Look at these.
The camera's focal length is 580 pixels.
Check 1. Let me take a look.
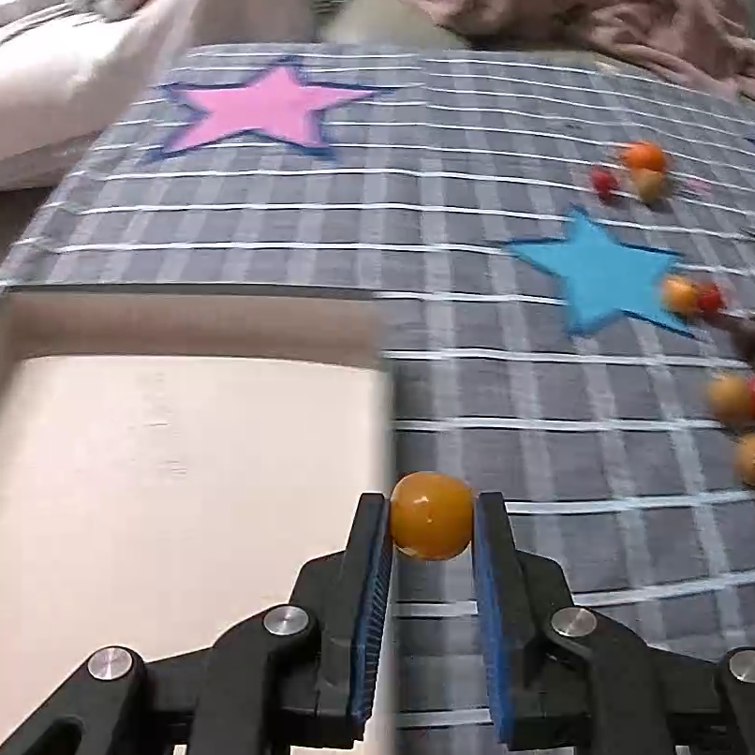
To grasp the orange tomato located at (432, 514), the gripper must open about 0.017 meters.
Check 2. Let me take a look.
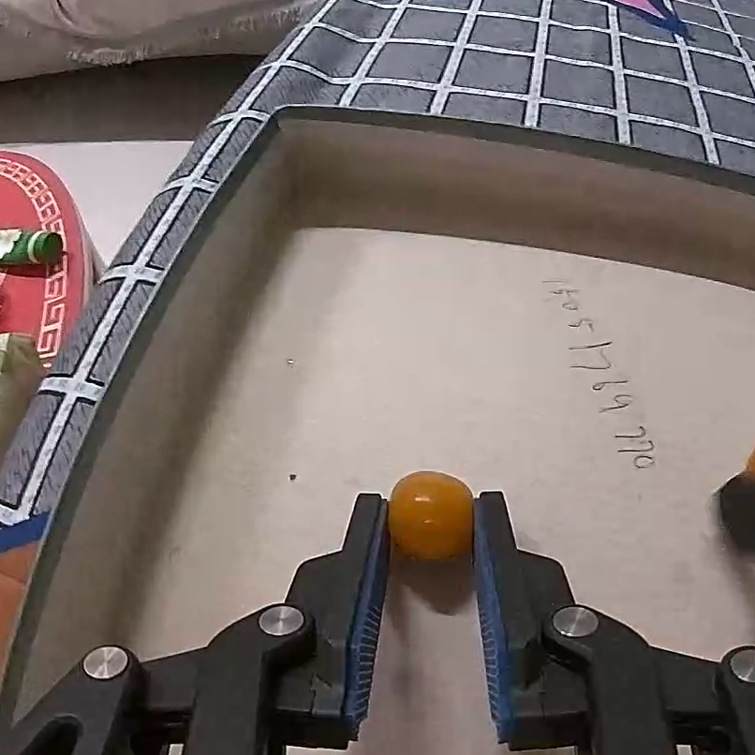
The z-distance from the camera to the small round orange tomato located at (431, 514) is 0.113 meters.
